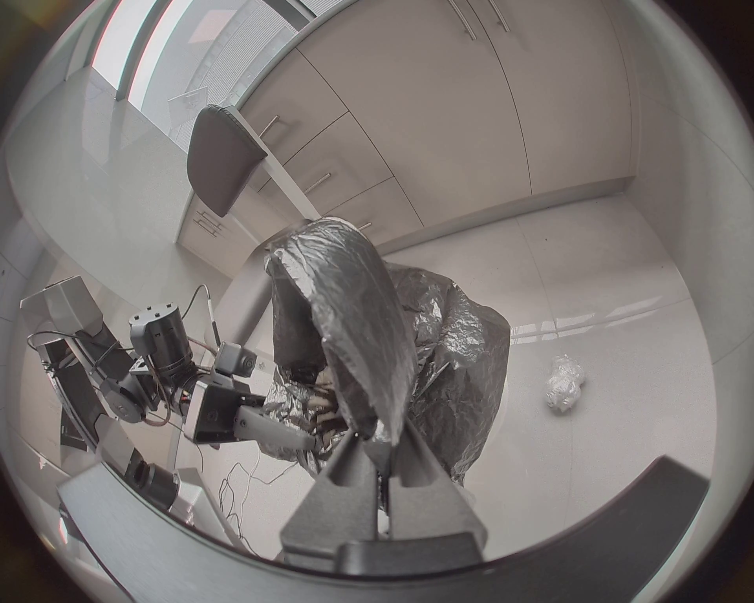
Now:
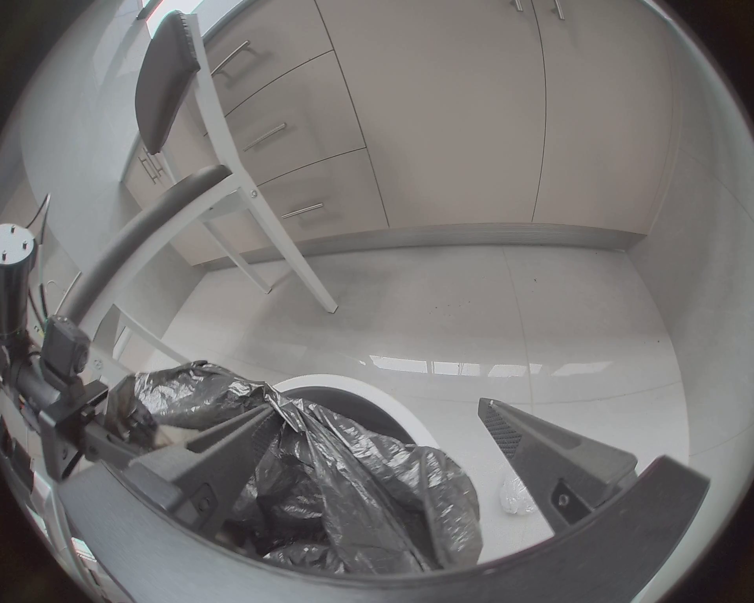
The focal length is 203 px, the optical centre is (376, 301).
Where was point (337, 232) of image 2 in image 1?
[385, 239]
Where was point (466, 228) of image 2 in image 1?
[484, 211]
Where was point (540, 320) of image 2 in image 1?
[554, 271]
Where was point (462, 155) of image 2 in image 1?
[465, 163]
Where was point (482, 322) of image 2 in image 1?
[510, 282]
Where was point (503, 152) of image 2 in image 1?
[494, 152]
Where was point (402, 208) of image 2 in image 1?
[431, 211]
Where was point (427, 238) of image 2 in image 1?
[455, 227]
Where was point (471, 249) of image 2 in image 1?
[491, 226]
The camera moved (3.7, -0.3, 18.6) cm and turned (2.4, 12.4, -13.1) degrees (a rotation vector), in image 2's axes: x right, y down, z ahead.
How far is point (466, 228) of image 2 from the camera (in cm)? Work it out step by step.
Match in image 1: (484, 211)
Lens distortion: too large to triangulate
Estimated depth ≈ 54.0 cm
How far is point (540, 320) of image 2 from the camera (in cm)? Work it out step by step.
Match in image 1: (554, 271)
Lens distortion: too large to triangulate
Estimated depth ≈ 38.1 cm
